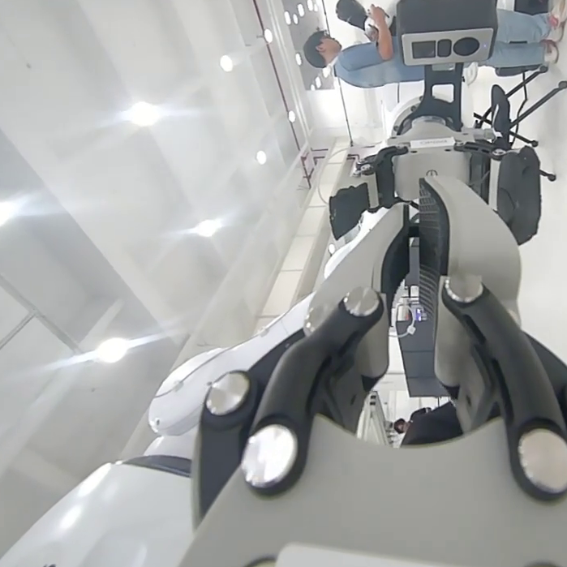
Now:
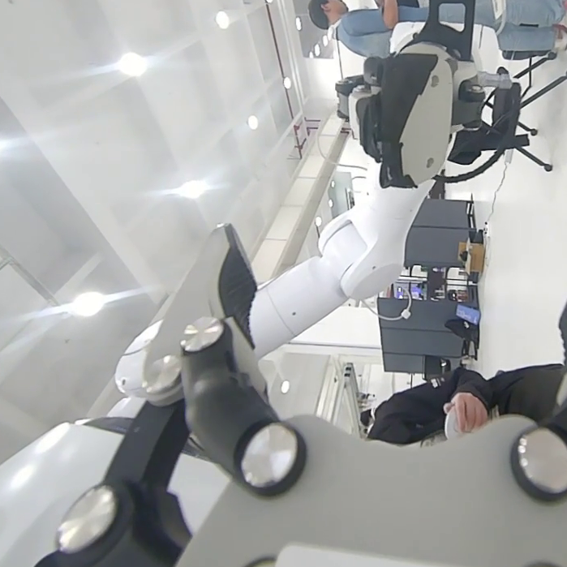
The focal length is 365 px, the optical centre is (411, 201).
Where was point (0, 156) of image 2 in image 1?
[23, 212]
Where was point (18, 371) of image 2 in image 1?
[48, 421]
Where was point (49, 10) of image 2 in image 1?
[65, 72]
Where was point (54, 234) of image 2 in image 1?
[78, 282]
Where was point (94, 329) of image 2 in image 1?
[119, 375]
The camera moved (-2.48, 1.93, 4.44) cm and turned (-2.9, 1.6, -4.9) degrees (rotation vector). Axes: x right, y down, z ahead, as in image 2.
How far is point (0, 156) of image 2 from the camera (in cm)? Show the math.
Match in image 1: (23, 212)
Lens distortion: small
Without the rotation = (23, 212) rotated by (2.9, -1.6, 4.9) degrees = (1, 159)
Disparity in y = 159 − 156 = 3 px, too small to triangulate
Estimated depth ≈ 297.3 cm
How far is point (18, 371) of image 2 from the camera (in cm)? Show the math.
Match in image 1: (48, 421)
Lens distortion: small
Without the rotation = (48, 421) rotated by (2.9, -1.6, 4.9) degrees = (20, 371)
Disparity in x = 20 − 18 = 2 px, too small to triangulate
Estimated depth ≈ 311.7 cm
